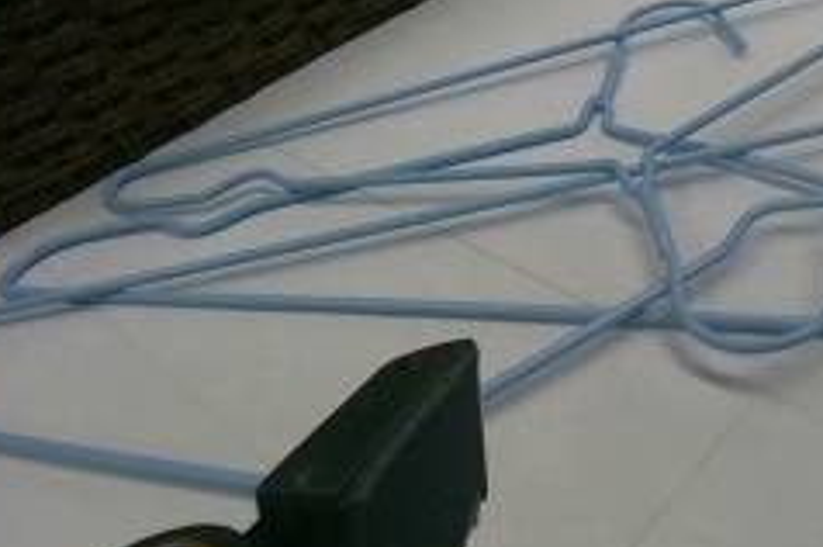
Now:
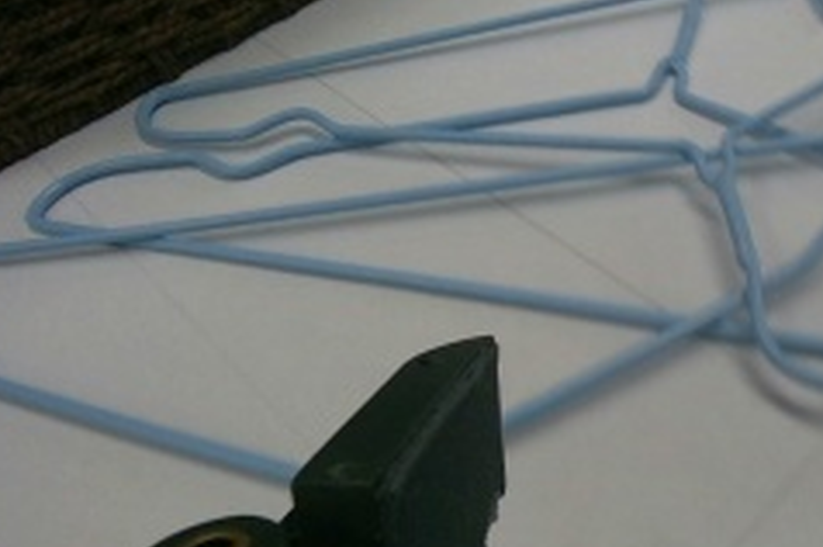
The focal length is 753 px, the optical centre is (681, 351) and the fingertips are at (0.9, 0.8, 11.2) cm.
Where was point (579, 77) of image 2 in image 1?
[513, 121]
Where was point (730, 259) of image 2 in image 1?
[653, 256]
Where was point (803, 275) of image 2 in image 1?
[720, 262]
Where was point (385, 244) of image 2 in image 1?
[335, 276]
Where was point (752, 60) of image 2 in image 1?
[670, 92]
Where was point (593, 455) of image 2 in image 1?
[528, 436]
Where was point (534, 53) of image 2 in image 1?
[472, 105]
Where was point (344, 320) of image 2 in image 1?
[296, 345]
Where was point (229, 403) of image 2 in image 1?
[188, 429]
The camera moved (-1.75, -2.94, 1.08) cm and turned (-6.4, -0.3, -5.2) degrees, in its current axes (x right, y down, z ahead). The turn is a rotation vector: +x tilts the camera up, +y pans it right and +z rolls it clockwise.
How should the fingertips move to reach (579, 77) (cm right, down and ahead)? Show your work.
Same point in image 1: (513, 121)
Lens distortion: small
With the camera's turn undone = (513, 121) rotated by (6.4, 0.3, 5.2) degrees = (536, 11)
Shift in y = 11 − 77 = -66 px
Pixels from centre = 11 − 351 = -340 px
Depth = (focal length × move down − pixels from centre × move ahead) / shift = (753 × (-2.94) − (-340) × 1.08) / (-66) = (-2213.82 − (-367.2)) / (-66) = -1846.62 / (-66) = 28.0 cm
Right of the camera = (x − centre x) × depth / focal length = (579 − 681) × 28.0 / 753 = -3.8 cm
Down from the camera = (y − centre y) × depth / focal length = (77 − 351) × 28.0 / 753 = -10.2 cm
Offset = (right, down, depth) − fingertips = (-3.8, -10.2, 28.0) − (0.9, 0.8, 11.2) = (-4.7, -11.0, 16.8) cm
Would closing now pinch that exact spot? no
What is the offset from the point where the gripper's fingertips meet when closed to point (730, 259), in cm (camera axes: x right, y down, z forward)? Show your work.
Same point in image 1: (653, 256)
Lens distortion: small
With the camera's turn undone = (653, 256) rotated by (6.4, 0.3, 5.2) degrees = (669, 167)
Shift in y = 167 − 259 = -92 px
Pixels from centre = 167 − 351 = -184 px
Depth = (focal length × move down − pixels from centre × move ahead) / shift = (753 × (-2.94) − (-184) × 1.08) / (-92) = (-2213.82 − (-198.72)) / (-92) = -2015.1 / (-92) = 21.9 cm
Right of the camera = (x − centre x) × depth / focal length = (730 − 681) × 21.9 / 753 = 1.4 cm
Down from the camera = (y − centre y) × depth / focal length = (259 − 351) × 21.9 / 753 = -2.7 cm
Offset = (right, down, depth) − fingertips = (1.4, -2.7, 21.9) − (0.9, 0.8, 11.2) = (0.5, -3.5, 10.7) cm
Would closing now pinch that exact spot? no
